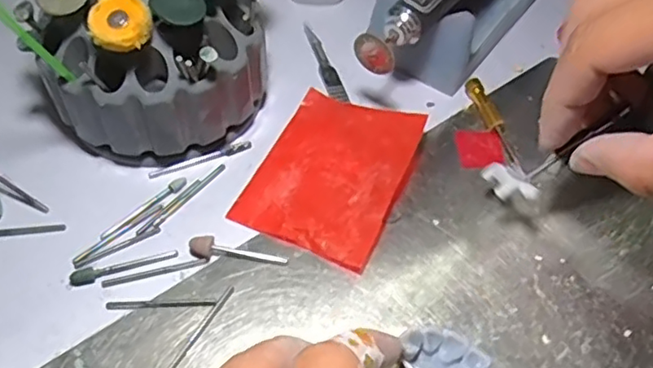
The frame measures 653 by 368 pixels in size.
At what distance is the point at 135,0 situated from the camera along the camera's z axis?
239 mm

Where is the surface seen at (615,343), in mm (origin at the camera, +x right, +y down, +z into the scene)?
(115, 64, 243)

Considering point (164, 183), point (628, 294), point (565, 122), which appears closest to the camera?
point (565, 122)

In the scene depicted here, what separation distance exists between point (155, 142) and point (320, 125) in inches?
3.14

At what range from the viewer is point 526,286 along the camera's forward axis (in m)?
0.26

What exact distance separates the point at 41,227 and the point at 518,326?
0.21m

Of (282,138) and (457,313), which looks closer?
(457,313)

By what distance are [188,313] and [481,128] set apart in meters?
0.17

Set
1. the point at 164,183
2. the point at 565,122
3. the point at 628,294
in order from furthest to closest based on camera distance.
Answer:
the point at 164,183, the point at 628,294, the point at 565,122

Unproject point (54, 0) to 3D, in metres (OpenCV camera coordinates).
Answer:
(-0.108, -0.073, 0.242)

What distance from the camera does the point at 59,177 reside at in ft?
0.93

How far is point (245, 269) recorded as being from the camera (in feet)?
0.84

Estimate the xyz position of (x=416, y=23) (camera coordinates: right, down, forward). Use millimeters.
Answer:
(42, -76, 288)

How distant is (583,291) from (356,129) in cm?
12.5

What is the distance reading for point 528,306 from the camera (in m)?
0.25

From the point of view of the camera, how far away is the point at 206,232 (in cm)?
26.7

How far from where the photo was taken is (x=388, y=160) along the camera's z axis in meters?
0.28

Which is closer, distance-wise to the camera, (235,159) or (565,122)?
(565,122)

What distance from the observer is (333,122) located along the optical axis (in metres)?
0.30

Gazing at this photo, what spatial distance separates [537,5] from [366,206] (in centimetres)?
21.7

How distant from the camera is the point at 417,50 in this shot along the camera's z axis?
1.049 ft

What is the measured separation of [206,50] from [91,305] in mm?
113

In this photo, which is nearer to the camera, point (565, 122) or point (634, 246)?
point (565, 122)
